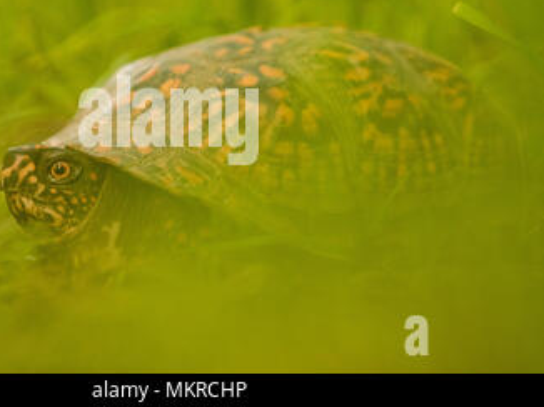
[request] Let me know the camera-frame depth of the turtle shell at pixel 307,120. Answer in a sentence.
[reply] Looking through the camera, the turtle shell at pixel 307,120 is about 343 mm away.
